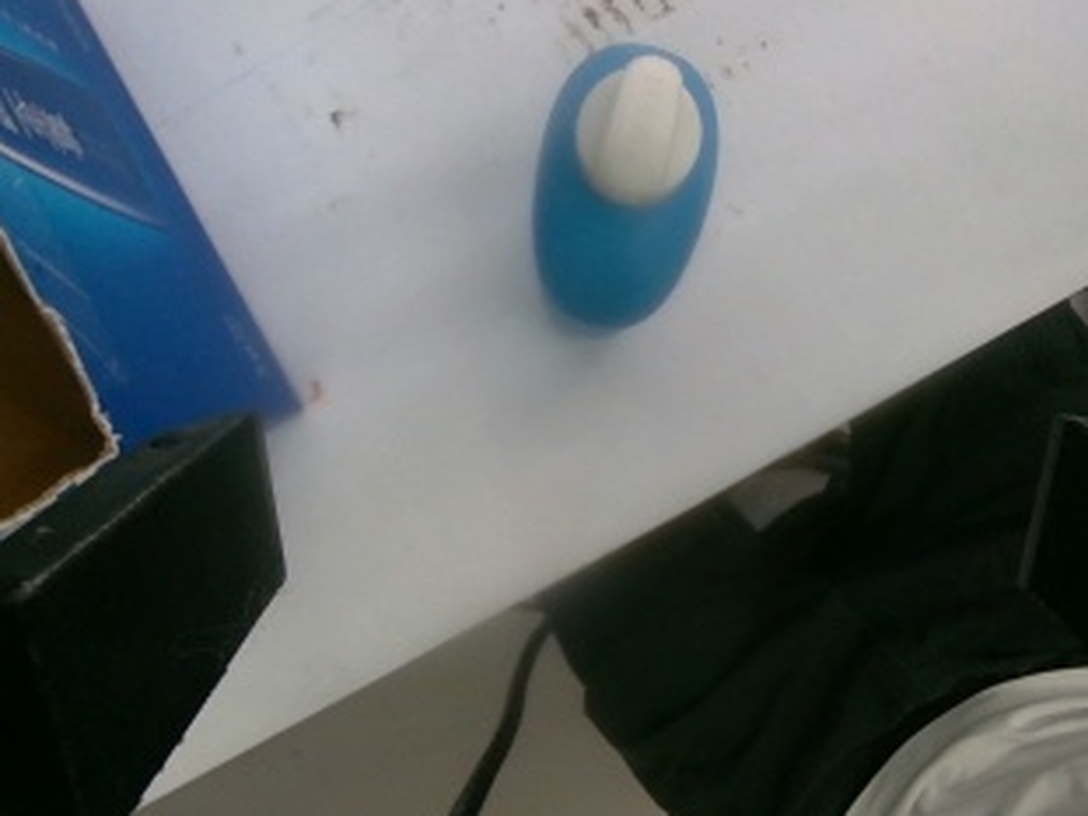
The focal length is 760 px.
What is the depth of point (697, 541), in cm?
54.3
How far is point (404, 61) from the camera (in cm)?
37.4
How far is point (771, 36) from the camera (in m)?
0.38
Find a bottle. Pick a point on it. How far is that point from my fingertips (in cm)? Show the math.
Where the fingertips would meet: at (638, 460), depth ≈ 11.4 cm
Bottle: at (624, 183), depth ≈ 19.8 cm
Ahead = object depth - fingertip depth = 19.8 - 11.4 = 8.4 cm
Right of the fingertips ≈ 0.3 cm
Down from the fingertips ≈ -6.6 cm
Distance = √(ahead² + right² + down²) = √(8.4² + 0.3² + (-6.6)²) = 10.7 cm
